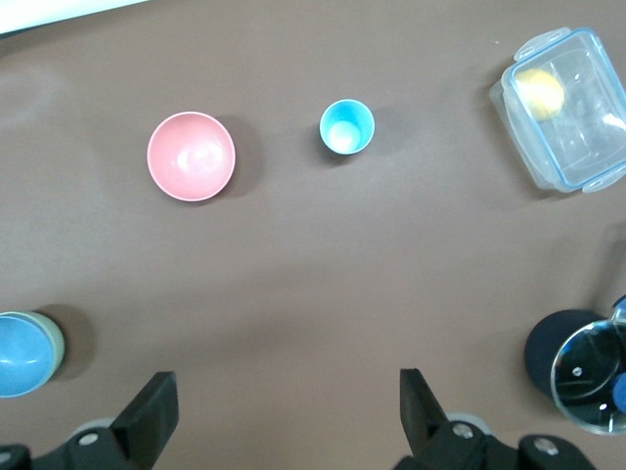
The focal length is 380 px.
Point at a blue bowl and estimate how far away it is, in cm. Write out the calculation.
Pixel: (20, 355)
Opposite edges: (32, 312), (32, 391)
Size in pixels = 391 − 312 = 79 px
Actual size ≈ 12.6 cm
Depth = focal length × actual size / size in pixels = 380 × 12.6 / 79 = 60.6 cm
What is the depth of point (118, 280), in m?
0.641
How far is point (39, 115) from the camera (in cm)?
62.6
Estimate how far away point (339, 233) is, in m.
0.626
